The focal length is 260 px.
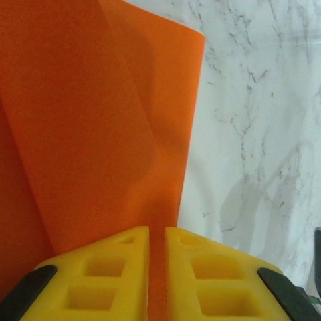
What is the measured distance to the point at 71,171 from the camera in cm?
6.8

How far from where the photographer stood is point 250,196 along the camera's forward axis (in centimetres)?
18.4

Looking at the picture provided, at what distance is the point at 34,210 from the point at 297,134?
25.1cm

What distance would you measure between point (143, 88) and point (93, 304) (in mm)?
60

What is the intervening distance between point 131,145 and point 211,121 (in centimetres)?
5.3

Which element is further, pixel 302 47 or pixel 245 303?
pixel 302 47

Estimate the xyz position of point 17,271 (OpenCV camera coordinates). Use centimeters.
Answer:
(-3.4, 2.6, 6.1)

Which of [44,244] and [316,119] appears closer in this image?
[44,244]

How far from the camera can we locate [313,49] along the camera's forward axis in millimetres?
239

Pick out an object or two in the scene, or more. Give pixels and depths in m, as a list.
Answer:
- orange paper [75,134]: 0.067 m

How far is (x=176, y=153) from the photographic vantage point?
0.332 feet

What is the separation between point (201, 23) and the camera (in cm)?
10.1

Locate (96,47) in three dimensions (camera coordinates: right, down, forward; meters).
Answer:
(-0.017, -0.029, 0.066)

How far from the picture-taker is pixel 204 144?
0.122 metres

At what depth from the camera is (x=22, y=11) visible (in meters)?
0.052

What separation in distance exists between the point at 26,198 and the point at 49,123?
0.061ft

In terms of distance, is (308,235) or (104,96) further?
(308,235)

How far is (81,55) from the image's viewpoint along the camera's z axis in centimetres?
6.4
